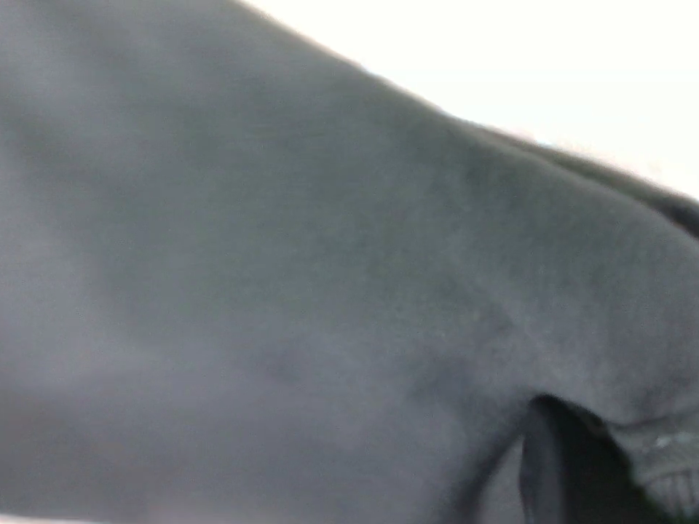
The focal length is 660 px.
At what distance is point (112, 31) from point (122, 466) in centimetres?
12.2

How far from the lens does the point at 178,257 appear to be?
17.6cm

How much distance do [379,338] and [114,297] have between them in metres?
0.073

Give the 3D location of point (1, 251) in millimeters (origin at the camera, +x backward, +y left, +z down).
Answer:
(-185, 98, -3)

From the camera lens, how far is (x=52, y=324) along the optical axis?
184 millimetres

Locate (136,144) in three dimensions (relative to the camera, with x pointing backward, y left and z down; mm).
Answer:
(-178, 58, -32)

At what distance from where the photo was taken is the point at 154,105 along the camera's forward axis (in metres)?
0.177

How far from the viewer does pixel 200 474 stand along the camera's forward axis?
18.8 centimetres

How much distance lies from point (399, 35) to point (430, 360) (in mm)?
87

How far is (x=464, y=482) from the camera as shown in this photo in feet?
0.526

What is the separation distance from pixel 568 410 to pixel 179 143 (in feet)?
0.390

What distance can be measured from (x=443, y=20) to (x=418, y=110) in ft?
0.085

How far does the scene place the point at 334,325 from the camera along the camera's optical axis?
171 mm

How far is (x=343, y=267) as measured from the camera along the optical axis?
0.171 m

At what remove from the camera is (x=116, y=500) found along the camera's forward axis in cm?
19.6

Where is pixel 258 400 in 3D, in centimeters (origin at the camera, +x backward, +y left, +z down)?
(-17.9, 2.5, 3.8)

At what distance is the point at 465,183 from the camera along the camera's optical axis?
0.541ft

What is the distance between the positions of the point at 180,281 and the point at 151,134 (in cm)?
4.0
